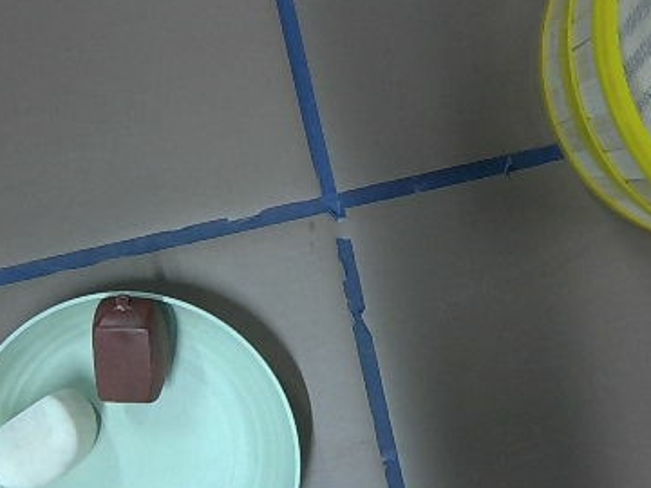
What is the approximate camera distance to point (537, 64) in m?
0.49

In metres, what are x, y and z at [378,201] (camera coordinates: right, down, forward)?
(0.032, -0.025, 0.496)

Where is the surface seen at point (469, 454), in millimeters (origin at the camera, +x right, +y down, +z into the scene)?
(86, 127, 501)

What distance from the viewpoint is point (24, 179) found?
50.7 cm

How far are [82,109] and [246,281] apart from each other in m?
0.14

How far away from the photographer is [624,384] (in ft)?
1.62

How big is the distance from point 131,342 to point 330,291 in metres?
0.12

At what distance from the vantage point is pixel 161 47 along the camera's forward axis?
49.8 cm

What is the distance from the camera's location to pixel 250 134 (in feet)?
1.64

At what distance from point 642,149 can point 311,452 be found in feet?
0.86

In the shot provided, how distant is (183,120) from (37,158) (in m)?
0.09

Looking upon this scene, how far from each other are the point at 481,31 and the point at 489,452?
0.25 metres

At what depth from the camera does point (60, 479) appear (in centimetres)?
50.7

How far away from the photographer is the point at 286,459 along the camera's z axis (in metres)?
0.49

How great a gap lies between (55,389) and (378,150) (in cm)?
24.1

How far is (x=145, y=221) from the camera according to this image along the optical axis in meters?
0.51

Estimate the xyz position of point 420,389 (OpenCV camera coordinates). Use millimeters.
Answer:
(57, 87, 500)

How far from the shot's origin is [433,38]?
19.29 inches
